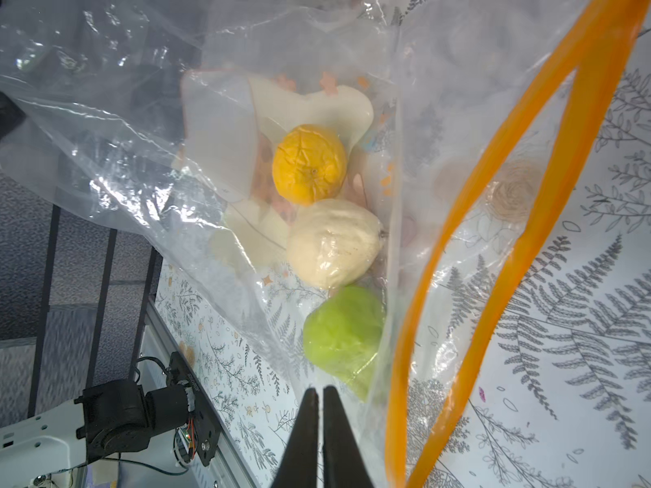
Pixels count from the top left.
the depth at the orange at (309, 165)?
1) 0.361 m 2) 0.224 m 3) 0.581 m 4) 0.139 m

2

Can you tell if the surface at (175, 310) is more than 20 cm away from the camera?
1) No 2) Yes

2

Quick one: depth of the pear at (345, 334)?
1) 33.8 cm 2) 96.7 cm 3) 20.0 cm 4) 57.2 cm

3

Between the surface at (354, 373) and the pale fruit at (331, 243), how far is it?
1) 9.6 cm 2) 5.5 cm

1

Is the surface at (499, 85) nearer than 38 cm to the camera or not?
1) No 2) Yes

2

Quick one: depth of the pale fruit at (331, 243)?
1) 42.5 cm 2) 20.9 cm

2

